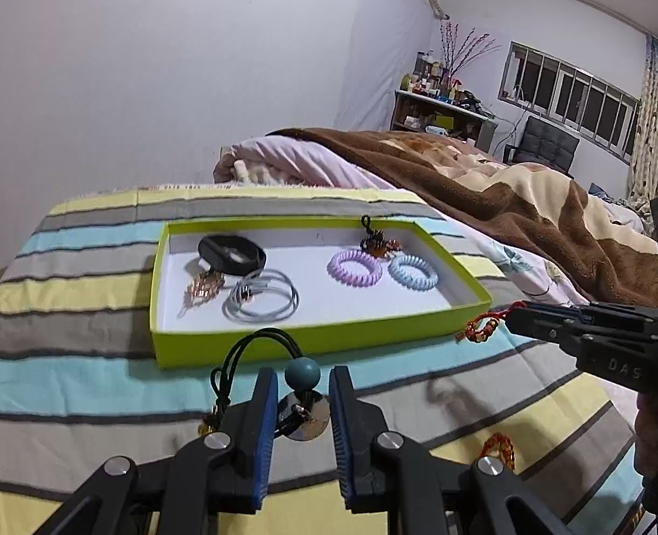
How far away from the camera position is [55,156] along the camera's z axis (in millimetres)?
816

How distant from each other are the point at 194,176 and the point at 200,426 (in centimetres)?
139.0

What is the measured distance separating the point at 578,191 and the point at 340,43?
150.1cm

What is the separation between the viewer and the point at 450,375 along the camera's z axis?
23.8 cm

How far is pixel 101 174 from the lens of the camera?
1000mm

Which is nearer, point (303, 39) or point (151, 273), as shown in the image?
point (151, 273)

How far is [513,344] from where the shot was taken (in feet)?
0.918

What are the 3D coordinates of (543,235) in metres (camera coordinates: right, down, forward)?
(0.507, -0.084, 0.664)

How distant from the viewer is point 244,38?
116.3 cm

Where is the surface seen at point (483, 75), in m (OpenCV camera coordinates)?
(1.261, -1.546, 2.130)

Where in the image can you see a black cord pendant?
[301,379]

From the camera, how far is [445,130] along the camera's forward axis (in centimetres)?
224.7

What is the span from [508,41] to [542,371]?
2790mm

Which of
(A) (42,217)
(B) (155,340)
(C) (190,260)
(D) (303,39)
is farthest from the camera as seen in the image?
(D) (303,39)

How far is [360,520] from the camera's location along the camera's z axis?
136mm

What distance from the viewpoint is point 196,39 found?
3.312ft

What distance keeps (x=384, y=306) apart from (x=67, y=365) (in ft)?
0.855

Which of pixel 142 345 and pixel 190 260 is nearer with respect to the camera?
pixel 142 345
